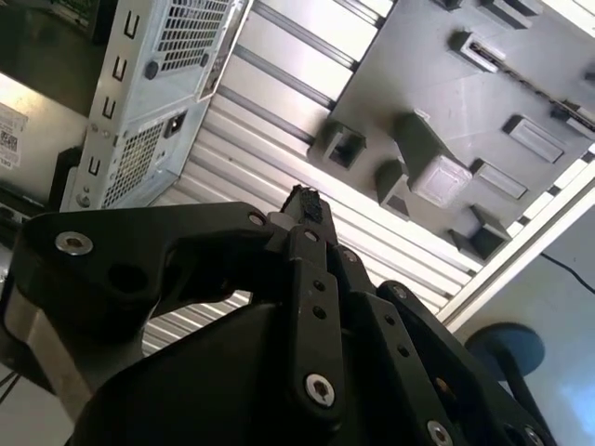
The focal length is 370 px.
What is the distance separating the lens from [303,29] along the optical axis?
31.7cm

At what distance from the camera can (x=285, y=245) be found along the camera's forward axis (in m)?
0.110

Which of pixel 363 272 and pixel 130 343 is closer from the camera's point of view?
pixel 130 343

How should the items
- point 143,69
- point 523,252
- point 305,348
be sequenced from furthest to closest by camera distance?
1. point 523,252
2. point 143,69
3. point 305,348

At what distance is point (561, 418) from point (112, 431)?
2.254 meters

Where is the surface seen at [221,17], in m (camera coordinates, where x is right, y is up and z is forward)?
(-0.053, 0.145, 0.258)

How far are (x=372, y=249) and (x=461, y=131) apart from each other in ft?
0.505

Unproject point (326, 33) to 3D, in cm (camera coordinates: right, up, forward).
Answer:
(2.6, 16.3, 31.7)

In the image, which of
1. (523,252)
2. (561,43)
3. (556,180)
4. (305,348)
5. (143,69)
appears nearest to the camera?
(305,348)

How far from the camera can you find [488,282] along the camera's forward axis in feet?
1.390

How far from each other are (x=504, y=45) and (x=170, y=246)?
0.330 m

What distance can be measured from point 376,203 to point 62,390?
35.1 cm

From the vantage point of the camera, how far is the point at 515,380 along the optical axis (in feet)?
4.650

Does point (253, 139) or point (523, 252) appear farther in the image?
point (523, 252)

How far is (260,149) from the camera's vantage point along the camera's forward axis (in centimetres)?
37.3

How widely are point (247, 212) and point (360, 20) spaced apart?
0.268 metres

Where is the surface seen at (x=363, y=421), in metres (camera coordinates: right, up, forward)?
(0.013, -0.037, 0.068)

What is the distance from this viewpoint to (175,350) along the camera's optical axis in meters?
0.064

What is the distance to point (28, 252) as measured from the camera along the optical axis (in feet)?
0.208

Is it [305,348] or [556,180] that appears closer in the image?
[305,348]

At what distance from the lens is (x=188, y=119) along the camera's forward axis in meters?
0.346

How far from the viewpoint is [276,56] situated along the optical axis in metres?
0.330

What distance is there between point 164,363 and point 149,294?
1.3 cm
